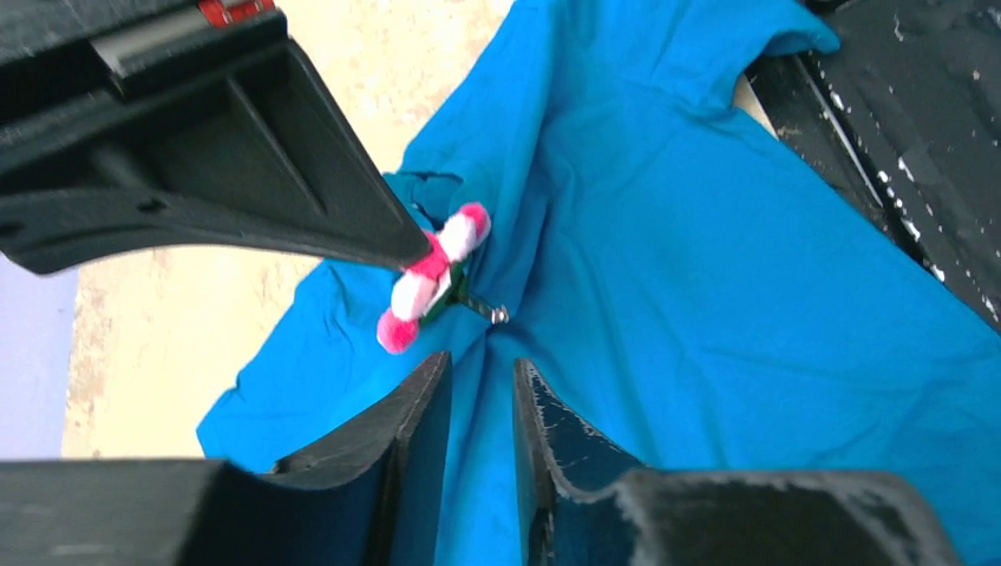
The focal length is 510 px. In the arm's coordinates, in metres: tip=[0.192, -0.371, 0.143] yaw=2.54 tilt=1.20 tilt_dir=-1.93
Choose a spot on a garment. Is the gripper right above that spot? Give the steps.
Garment: pixel (738, 330)
Where the gripper would land: (627, 398)
Error right in the picture ≈ 0.055 m
Error up in the picture ≈ 0.028 m
Picture right, in the arm's axes = (cos(yaw), sin(yaw)) = (cos(2.54), sin(2.54)) = (-0.824, 0.566)
Picture up, in the arm's axes = (-sin(yaw), cos(yaw)) = (-0.566, -0.824)
Move = error right × picture right + error up × picture up = 0.055 × (-0.824, 0.566) + 0.028 × (-0.566, -0.824) = (-0.061, 0.008) m
New position = tip + move = (0.192, -0.371) + (-0.061, 0.008) = (0.131, -0.363) m
Distance to move = √((-0.061)² + 0.008²) = 0.062 m
Lined up (within 0.02 m)? 0.062 ≥ 0.02, so no
